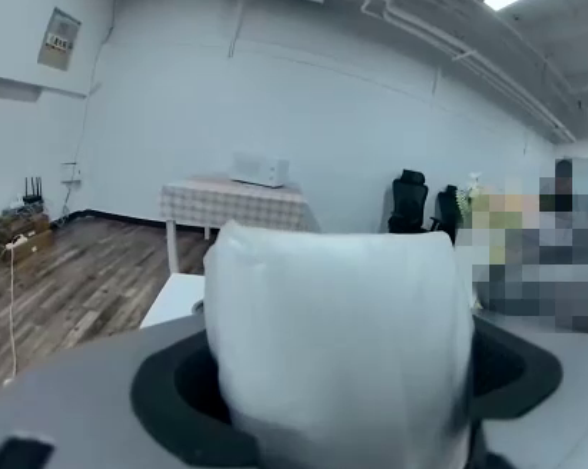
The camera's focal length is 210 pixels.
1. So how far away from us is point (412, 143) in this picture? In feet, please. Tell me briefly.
The camera sees point (412, 143) at a depth of 7.6 feet.
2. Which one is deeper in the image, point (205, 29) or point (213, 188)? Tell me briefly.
Of point (213, 188) and point (205, 29), the more remote from the camera is point (205, 29).
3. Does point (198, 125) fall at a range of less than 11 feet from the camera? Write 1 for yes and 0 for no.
1
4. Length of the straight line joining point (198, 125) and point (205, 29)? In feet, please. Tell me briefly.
The estimated distance from point (205, 29) to point (198, 125) is 3.6 feet.
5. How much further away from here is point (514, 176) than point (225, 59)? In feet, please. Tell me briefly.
The extra depth of point (514, 176) over point (225, 59) is 2.0 feet.
